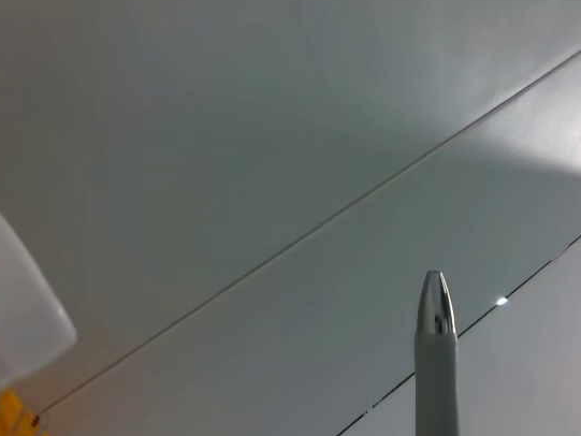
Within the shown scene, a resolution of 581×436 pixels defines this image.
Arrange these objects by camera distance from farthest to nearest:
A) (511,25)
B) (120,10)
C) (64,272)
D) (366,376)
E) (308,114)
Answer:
(366,376)
(511,25)
(308,114)
(64,272)
(120,10)

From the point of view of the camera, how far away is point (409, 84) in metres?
0.620

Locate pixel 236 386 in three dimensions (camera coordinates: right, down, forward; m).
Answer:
(-0.057, 0.180, 0.700)

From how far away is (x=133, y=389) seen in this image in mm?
598

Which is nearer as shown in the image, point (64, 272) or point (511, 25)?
point (64, 272)

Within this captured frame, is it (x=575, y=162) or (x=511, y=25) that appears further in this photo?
(x=575, y=162)

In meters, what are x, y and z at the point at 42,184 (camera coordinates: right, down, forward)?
(-0.164, -0.022, 0.430)

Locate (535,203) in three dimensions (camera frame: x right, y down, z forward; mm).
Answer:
(342, -20, 931)

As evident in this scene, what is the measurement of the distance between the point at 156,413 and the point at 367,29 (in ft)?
1.342

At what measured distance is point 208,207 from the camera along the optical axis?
0.536 m

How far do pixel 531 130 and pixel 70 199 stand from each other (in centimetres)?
58.8

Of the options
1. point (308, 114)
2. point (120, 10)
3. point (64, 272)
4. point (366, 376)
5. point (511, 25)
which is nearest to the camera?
point (120, 10)

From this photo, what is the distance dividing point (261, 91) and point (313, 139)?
0.083 meters

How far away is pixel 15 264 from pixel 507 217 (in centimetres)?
85.7

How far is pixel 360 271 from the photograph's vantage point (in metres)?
0.733

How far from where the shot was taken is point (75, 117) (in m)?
0.420

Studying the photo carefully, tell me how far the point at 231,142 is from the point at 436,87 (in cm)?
24.3

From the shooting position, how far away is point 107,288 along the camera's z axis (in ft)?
1.686

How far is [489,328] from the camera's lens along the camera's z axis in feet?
3.321

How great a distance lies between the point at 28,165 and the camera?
16.42 inches

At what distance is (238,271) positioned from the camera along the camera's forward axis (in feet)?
1.975

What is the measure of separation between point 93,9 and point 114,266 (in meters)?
0.201

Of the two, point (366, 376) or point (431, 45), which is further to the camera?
point (366, 376)
